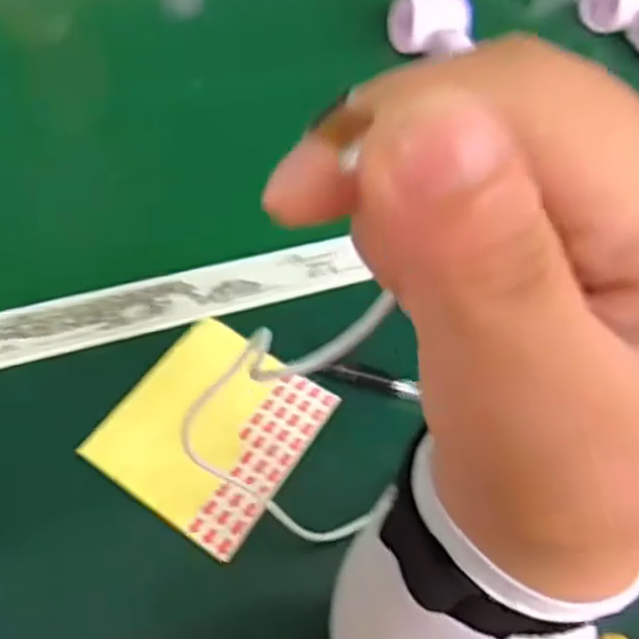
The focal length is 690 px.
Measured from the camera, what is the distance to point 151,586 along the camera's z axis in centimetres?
57.8

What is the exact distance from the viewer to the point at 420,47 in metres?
0.652

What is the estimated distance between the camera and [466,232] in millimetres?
92

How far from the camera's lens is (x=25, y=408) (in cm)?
58.1

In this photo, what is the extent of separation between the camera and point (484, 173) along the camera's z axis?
9.2 cm

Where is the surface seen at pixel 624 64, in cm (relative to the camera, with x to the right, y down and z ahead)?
(32.2, -27.8, 78.9)

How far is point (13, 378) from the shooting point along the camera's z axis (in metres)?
0.577

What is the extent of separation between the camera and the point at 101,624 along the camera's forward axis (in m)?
0.562

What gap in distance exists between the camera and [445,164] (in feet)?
0.298

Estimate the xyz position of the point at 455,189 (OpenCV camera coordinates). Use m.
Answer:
(0.017, -0.017, 0.091)

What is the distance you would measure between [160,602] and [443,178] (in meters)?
0.568

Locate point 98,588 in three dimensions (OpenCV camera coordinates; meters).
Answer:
(-0.188, 0.227, 0.570)

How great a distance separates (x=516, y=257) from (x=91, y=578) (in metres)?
0.572

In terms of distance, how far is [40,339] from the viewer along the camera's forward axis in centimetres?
40.8
